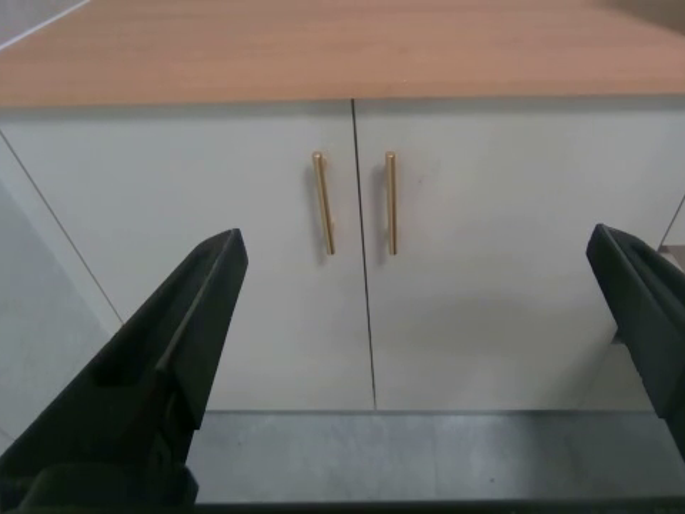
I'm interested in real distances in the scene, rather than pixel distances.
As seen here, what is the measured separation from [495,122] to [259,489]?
0.853 meters

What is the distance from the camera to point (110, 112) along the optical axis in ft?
1.709

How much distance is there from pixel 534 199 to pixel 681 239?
0.231 m

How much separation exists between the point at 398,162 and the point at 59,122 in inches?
14.80

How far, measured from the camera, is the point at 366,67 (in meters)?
0.501

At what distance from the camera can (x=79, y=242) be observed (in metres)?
0.656

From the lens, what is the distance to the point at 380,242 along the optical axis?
0.626 metres

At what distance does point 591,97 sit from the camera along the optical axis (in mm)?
461

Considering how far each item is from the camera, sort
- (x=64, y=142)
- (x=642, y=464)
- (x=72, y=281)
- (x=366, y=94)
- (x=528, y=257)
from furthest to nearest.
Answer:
1. (x=642, y=464)
2. (x=72, y=281)
3. (x=528, y=257)
4. (x=64, y=142)
5. (x=366, y=94)

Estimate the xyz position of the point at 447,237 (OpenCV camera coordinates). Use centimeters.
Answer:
(14.3, -2.6, 61.5)

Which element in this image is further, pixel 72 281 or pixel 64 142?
pixel 72 281

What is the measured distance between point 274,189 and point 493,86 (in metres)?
0.277

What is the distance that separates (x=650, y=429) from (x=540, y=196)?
29.55 inches

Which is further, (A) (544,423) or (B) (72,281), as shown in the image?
(A) (544,423)

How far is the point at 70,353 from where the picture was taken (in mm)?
719

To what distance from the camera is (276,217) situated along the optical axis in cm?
60.6

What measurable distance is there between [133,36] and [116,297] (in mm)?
369

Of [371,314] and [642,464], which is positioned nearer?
[371,314]

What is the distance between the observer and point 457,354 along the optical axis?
0.801m

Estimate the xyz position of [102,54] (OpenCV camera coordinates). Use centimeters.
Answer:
(-28.3, -24.0, 57.7)

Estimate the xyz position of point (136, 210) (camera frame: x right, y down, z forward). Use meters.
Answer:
(-0.259, -0.059, 0.613)

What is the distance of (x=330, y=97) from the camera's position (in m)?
0.477

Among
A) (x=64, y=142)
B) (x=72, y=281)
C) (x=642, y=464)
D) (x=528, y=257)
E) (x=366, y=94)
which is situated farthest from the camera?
(x=642, y=464)
